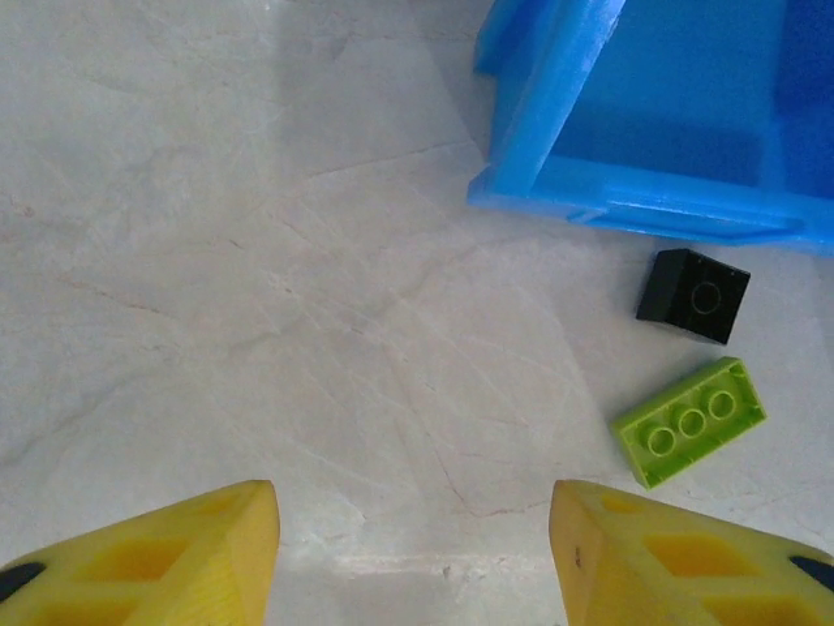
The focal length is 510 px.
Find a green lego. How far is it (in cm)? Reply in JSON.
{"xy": [713, 404], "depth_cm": 22.8}
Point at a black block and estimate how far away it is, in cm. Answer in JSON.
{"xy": [693, 292], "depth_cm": 20.8}
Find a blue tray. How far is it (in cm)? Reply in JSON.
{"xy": [665, 118], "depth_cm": 22.4}
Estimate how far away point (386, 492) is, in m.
0.219
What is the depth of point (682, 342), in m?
0.233
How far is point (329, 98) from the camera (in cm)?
20.6
